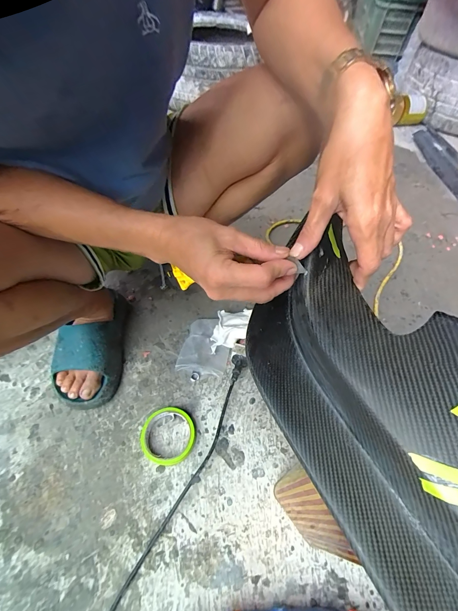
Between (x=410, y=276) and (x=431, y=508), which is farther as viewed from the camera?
(x=410, y=276)

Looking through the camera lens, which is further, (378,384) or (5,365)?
(5,365)

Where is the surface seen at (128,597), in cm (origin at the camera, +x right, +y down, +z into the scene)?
(-13.4, 39.3, 34.0)

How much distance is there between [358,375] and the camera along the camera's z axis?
0.706 ft

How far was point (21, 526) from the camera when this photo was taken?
0.397 m

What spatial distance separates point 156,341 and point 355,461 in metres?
0.464

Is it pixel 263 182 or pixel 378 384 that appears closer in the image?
pixel 378 384

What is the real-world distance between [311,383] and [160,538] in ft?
1.128

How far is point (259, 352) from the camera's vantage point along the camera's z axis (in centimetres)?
28.1

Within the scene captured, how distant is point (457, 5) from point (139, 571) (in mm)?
1834

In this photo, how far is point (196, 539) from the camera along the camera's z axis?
0.377 metres

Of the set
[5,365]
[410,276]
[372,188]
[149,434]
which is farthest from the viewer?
[410,276]

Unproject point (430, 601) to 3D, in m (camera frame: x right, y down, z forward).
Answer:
(0.133, 0.196, 0.152)

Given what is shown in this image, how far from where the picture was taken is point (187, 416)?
1.551ft

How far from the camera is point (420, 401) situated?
0.193 metres

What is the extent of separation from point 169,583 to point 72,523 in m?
0.170

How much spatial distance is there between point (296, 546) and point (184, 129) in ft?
2.097

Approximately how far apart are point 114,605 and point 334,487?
373 millimetres

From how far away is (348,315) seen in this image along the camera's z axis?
248 mm

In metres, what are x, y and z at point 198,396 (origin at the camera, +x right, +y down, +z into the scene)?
(-0.055, 0.178, 0.517)

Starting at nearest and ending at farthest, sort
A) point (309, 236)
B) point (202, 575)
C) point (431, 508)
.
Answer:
1. point (431, 508)
2. point (309, 236)
3. point (202, 575)

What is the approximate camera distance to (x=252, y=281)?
0.798 ft

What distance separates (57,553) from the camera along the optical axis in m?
0.373
